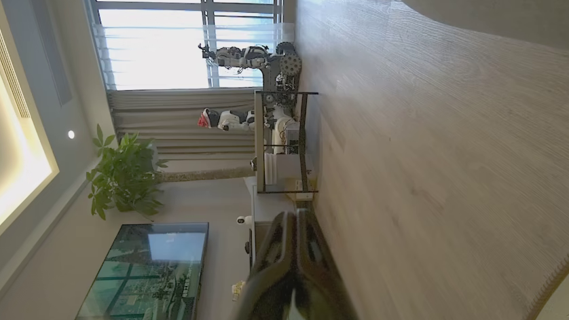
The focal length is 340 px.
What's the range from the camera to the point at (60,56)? 12.1ft.
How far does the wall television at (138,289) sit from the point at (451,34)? 9.1ft.
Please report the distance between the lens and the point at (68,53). 12.4ft.
